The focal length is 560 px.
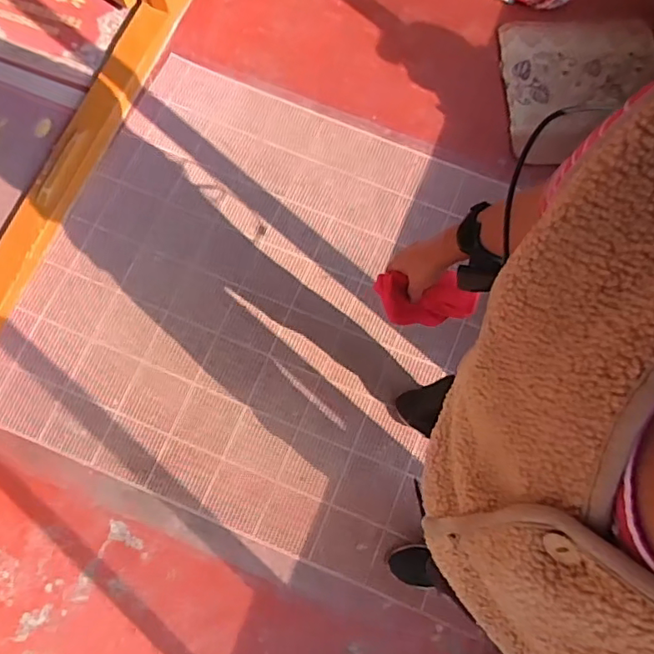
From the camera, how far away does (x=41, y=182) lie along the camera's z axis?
1.659 metres

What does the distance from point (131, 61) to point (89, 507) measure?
1.352m

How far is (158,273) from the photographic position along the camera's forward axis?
164.1 cm

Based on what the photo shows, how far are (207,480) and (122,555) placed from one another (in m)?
0.287

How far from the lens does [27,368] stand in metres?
1.563

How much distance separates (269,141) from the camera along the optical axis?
1.759m

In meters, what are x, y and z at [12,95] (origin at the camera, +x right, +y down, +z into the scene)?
(-1.018, -0.748, 1.805)

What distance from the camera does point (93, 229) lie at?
1668mm

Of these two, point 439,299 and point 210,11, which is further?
point 210,11

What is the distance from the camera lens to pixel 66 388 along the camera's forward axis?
154.3 cm

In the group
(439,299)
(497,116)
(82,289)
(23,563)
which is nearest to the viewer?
(439,299)

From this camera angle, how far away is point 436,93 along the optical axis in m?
1.806

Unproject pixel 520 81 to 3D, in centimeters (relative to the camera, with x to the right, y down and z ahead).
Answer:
(63.0, -79.8, 181.5)

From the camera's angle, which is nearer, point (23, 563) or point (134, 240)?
point (23, 563)

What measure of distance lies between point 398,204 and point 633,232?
150.7 cm

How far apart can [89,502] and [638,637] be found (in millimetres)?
1502

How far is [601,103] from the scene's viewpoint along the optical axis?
5.782ft

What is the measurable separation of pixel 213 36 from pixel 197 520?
4.996 ft

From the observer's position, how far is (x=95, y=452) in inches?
59.54

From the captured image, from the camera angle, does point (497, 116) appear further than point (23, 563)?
Yes

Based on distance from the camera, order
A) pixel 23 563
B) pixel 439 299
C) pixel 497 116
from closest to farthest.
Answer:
pixel 439 299, pixel 23 563, pixel 497 116

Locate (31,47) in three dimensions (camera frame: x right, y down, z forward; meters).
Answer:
(-0.984, -0.932, 1.860)

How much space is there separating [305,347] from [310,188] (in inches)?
19.70
